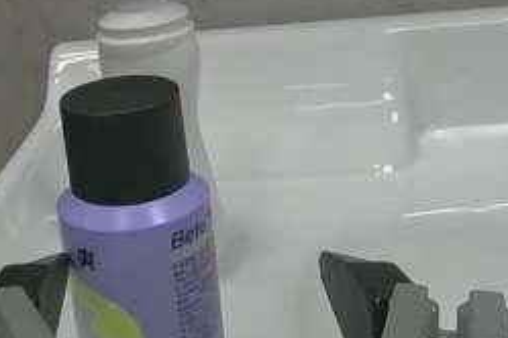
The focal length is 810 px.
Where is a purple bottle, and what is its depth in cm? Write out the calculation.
Pixel: (133, 210)
Endpoints: (61, 221), (209, 206)
Size in the image = sqrt((209 - 61)^2 + (221 - 206)^2) = 149 px
Physical size: about 4.0 cm
Distance from the camera = focal length * physical size / size in the image = 810 * 4.0 / 149 = 21.7 cm
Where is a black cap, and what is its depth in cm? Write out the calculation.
Pixel: (123, 125)
Endpoints: (65, 148), (182, 131)
Size in the image = sqrt((182 - 65)^2 + (148 - 131)^2) = 118 px
Physical size: about 3.1 cm
Distance from the camera = focal length * physical size / size in the image = 810 * 3.1 / 118 = 21.3 cm
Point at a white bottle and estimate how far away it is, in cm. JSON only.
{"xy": [145, 33], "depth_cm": 32.6}
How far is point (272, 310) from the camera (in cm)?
33.8
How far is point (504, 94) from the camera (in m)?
0.474
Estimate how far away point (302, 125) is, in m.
0.466
